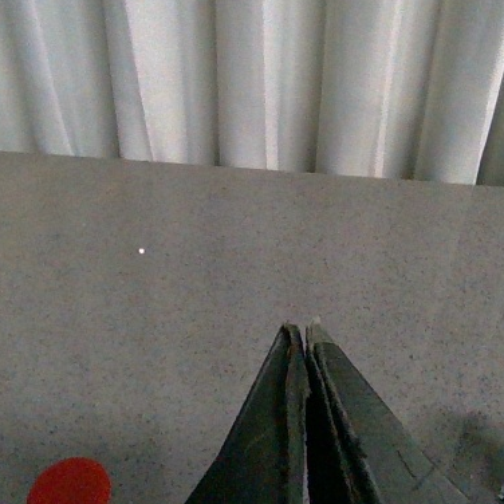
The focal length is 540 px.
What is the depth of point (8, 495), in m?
0.321
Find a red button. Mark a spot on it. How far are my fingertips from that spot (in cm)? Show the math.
Where the fingertips would meet: at (298, 341), depth ≈ 10.2 cm
Red button: at (69, 500), depth ≈ 23.1 cm
Ahead = object depth - fingertip depth = 23.1 - 10.2 = 12.9 cm
Right of the fingertips ≈ -8.8 cm
Down from the fingertips ≈ 9.7 cm
Total distance = √(ahead² + right² + down²) = √(12.9² + (-8.8)² + 9.7²) = 18.4 cm
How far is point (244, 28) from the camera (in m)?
0.600
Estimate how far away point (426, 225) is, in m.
0.606
